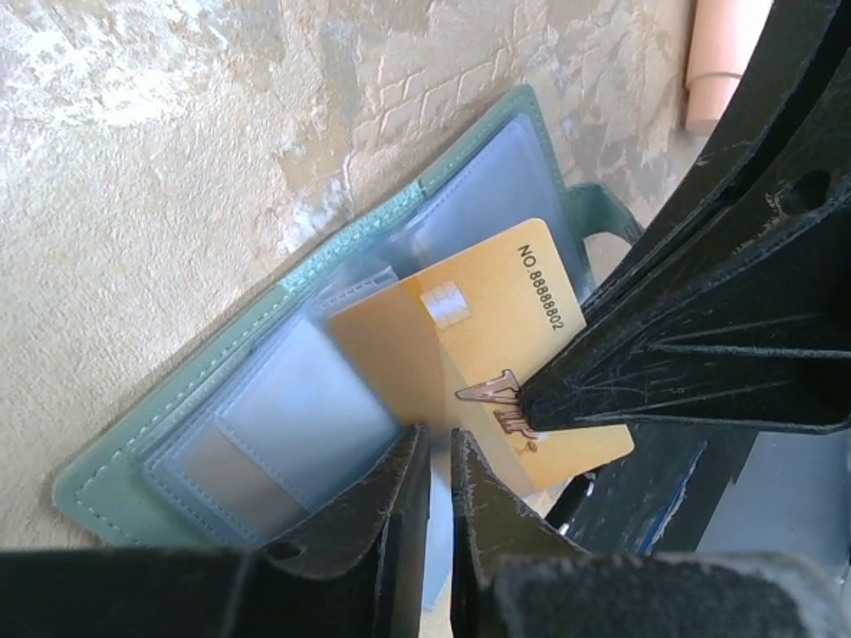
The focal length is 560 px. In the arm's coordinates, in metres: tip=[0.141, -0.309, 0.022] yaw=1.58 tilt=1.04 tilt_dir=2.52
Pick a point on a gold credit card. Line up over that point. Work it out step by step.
Gold credit card: pixel (433, 338)
Spot straight below the gripper: (436, 441)
Offset right in the image ≈ -0.009 m
Offset up in the image ≈ 0.028 m
Image right, in the arm's axes = (cos(yaw), sin(yaw)) = (cos(1.58), sin(1.58)) = (-0.009, 1.000)
Image up, in the arm's axes = (-sin(yaw), cos(yaw)) = (-1.000, -0.009)
Move = offset right * image right + offset up * image up = -0.009 * (-0.009, 1.000) + 0.028 * (-1.000, -0.009) = (-0.028, -0.009) m
Target = tip + move = (0.141, -0.309) + (-0.028, -0.009) = (0.113, -0.318) m
Length of the move = sqrt((-0.028)^2 + (-0.009)^2) = 0.029 m
Lined up already (within 0.02 m)? 0.029 >= 0.02, so no
